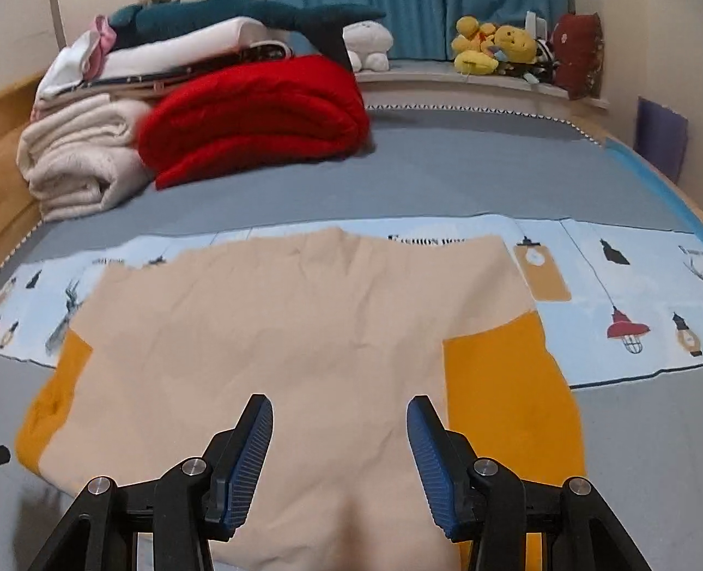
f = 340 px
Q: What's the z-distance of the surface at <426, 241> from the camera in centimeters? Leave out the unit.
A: 48.0
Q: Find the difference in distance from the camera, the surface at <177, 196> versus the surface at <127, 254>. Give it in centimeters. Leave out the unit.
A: 16.3
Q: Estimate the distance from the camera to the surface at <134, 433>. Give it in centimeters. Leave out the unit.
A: 26.8
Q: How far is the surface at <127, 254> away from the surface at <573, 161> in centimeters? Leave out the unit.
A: 107.4
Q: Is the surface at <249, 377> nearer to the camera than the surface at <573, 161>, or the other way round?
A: surface at <249, 377>
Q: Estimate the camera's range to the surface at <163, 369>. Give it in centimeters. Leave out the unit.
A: 33.2
